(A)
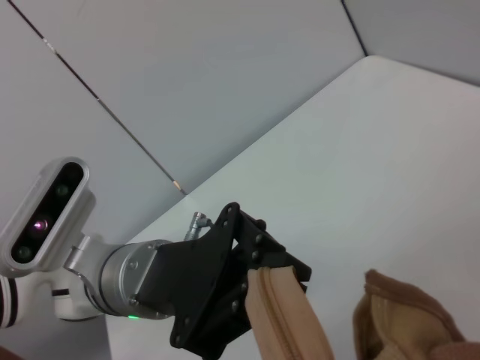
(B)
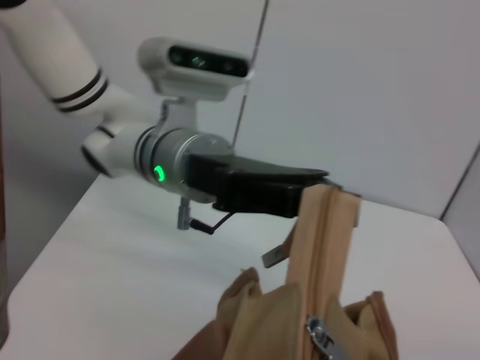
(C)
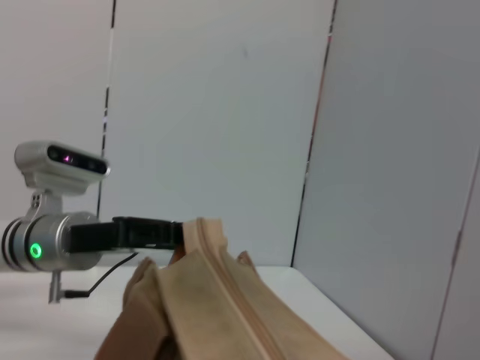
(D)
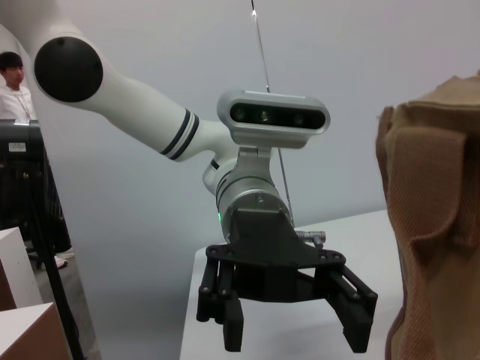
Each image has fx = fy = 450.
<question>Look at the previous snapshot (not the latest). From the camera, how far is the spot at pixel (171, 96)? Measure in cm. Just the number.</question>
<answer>83.1</answer>
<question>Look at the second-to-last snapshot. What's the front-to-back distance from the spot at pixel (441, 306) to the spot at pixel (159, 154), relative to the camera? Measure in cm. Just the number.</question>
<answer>24.6</answer>
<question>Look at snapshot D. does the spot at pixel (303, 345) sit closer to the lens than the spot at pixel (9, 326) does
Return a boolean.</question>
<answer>True</answer>
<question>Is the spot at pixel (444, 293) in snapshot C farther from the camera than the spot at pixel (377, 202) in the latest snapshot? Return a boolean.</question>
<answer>False</answer>
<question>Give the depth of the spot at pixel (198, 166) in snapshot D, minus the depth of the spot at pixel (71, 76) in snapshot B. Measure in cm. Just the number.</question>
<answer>40.8</answer>
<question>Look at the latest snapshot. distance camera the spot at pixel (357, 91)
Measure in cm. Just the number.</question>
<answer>82.5</answer>
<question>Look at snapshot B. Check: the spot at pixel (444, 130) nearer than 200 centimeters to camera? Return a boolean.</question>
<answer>True</answer>
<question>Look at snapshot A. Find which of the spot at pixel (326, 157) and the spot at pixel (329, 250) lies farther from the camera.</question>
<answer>spot at pixel (326, 157)</answer>
